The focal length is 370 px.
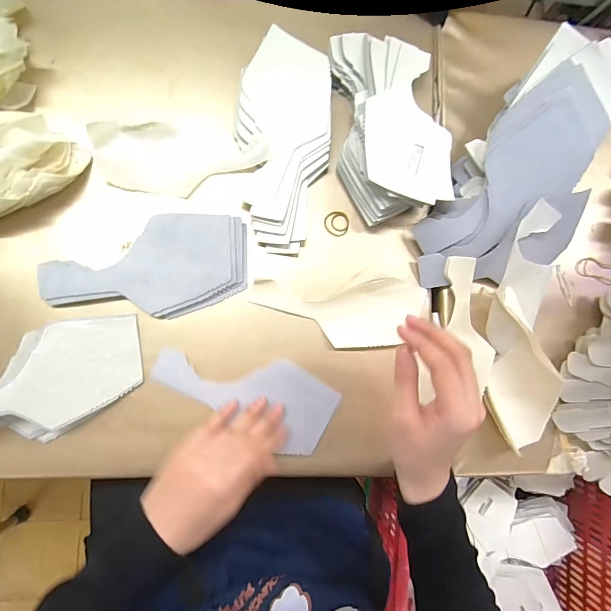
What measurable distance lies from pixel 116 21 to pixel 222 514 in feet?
1.614

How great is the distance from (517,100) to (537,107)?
22 millimetres

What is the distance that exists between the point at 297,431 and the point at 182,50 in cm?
41.6

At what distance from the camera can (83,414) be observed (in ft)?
1.120

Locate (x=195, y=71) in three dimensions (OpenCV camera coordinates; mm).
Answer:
(-117, -247, 386)

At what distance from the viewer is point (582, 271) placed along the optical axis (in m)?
0.419

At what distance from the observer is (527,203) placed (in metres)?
0.361

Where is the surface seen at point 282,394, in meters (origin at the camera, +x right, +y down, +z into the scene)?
(-0.023, 0.091, 0.373)

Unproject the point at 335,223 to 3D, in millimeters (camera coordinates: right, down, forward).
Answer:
(32, -88, 394)

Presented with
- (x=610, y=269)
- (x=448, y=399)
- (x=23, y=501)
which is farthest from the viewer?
(x=23, y=501)

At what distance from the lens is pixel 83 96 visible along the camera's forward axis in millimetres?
363

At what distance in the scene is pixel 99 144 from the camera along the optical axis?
36.3cm

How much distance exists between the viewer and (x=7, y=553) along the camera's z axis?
912 millimetres

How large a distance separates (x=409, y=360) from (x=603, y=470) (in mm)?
306

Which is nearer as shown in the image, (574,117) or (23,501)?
(574,117)

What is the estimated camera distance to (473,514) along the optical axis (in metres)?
0.665

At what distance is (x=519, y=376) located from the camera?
1.280 feet

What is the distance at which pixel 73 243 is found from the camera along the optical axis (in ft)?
1.178

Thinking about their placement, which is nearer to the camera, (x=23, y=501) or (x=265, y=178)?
(x=265, y=178)

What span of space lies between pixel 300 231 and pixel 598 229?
1.153ft

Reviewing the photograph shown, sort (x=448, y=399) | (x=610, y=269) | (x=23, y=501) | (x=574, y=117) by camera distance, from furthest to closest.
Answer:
1. (x=23, y=501)
2. (x=610, y=269)
3. (x=574, y=117)
4. (x=448, y=399)

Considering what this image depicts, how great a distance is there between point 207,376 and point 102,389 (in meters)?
0.097

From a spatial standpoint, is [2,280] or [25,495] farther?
[25,495]
